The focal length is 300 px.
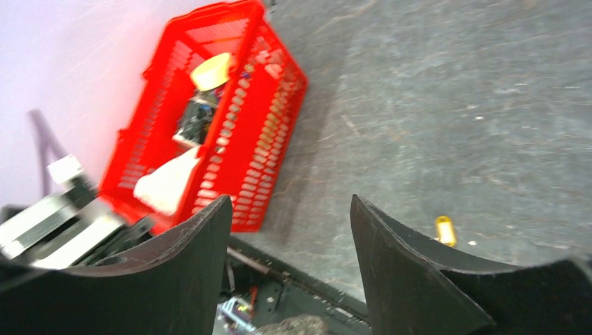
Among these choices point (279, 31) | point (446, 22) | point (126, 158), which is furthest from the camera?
point (279, 31)

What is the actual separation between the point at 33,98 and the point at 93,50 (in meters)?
0.147

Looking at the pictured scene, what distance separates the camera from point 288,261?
61.4cm

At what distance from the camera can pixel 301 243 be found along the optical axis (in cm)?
60.9

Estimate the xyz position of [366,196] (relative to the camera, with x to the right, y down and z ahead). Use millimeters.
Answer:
(134, 53, 561)

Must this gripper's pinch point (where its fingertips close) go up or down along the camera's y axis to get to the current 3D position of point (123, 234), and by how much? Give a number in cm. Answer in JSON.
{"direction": "down", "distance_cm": 3.7}

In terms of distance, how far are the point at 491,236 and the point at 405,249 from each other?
44.4 centimetres

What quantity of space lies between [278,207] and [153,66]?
1.419 ft

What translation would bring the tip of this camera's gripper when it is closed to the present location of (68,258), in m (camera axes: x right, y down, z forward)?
(-0.171, 0.052, 0.079)

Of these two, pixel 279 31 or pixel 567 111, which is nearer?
pixel 567 111

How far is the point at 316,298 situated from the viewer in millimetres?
556

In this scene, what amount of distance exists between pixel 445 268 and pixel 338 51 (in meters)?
0.709

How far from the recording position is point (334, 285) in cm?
54.7

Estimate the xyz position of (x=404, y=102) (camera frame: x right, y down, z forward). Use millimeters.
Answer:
(210, -125, 575)

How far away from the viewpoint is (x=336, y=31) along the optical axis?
72.7 cm

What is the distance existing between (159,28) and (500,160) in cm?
75.8

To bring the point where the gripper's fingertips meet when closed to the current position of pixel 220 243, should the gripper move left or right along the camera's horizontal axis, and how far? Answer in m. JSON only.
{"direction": "left", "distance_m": 0.030}

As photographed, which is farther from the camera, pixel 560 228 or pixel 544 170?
pixel 544 170

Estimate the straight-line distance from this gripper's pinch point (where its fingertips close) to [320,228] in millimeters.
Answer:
460

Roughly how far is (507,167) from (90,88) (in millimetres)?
789

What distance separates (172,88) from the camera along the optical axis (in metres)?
0.729

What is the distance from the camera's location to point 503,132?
467 mm

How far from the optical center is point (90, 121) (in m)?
0.638

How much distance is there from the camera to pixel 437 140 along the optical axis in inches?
20.47

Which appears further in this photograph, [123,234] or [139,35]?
[139,35]

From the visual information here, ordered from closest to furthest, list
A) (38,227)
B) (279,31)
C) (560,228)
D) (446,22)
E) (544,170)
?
(38,227)
(560,228)
(544,170)
(446,22)
(279,31)

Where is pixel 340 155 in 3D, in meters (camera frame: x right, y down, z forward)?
(0.094, -0.027, 0.620)
